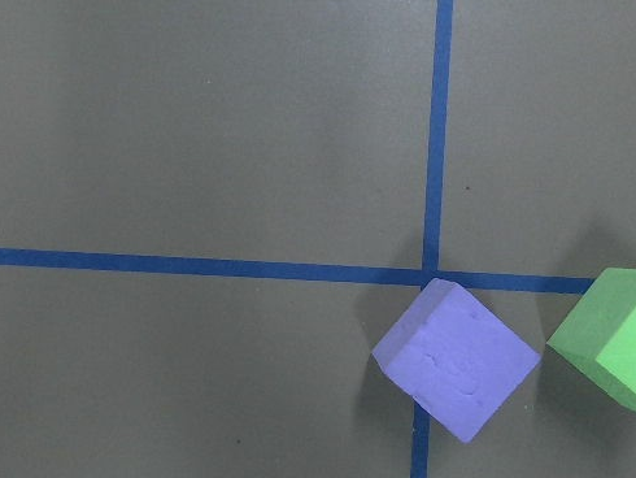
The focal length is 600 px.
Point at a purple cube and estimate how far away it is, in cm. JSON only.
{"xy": [449, 352], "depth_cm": 30.8}
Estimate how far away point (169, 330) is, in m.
0.361
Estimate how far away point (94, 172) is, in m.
0.360
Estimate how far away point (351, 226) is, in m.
0.366
